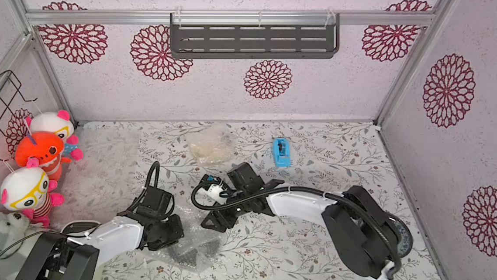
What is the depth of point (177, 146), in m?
1.17
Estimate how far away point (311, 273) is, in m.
0.88
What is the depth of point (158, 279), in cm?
87.0
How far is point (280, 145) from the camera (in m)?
1.12
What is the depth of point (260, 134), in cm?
121.0
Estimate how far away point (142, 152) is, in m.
1.15
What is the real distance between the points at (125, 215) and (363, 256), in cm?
45.8
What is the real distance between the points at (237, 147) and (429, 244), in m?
0.67
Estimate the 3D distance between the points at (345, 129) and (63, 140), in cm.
99.3
